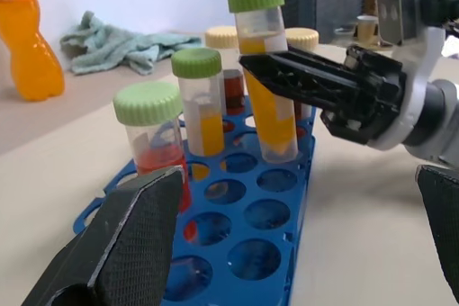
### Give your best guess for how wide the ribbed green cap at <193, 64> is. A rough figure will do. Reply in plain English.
roughly 0.03 metres

